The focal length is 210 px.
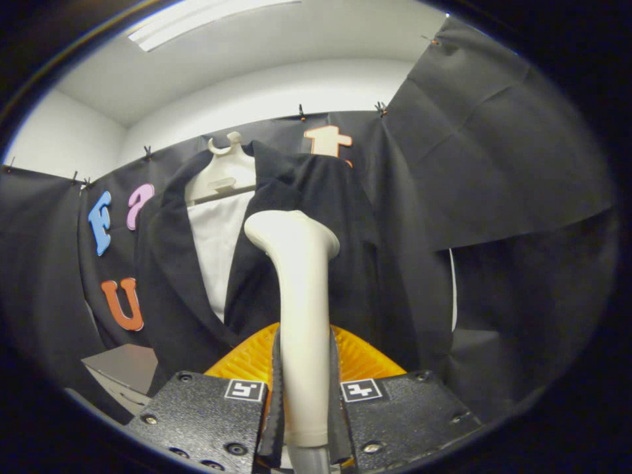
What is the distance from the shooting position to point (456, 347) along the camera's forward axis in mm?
566

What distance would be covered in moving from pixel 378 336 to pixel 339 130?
2.862 ft

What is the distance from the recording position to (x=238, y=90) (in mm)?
951

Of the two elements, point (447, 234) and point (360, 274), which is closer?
point (360, 274)

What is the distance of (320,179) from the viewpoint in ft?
0.938

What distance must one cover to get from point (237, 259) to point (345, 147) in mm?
732

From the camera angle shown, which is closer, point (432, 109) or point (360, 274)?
point (360, 274)

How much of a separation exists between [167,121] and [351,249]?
60.81 inches

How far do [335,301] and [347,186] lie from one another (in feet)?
0.577

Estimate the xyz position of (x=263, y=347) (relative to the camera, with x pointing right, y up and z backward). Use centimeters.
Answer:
(-2.9, -7.0, -9.9)

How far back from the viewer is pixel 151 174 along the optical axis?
71.6cm

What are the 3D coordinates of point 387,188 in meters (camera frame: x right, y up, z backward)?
(0.284, 0.220, -0.789)

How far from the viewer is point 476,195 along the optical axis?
1.467ft

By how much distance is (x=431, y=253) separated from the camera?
678 mm

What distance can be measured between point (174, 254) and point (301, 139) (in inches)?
29.51

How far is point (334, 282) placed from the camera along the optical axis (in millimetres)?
243

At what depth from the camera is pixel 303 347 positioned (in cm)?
9.9

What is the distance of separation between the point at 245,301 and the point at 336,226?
0.154 m

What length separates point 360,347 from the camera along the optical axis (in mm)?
99

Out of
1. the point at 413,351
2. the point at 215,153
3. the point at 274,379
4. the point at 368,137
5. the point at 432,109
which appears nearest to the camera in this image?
the point at 274,379

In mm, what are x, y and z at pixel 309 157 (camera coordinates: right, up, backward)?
(-10, 143, -311)

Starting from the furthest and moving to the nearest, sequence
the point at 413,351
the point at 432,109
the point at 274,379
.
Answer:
the point at 432,109, the point at 413,351, the point at 274,379

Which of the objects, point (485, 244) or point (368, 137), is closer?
point (485, 244)
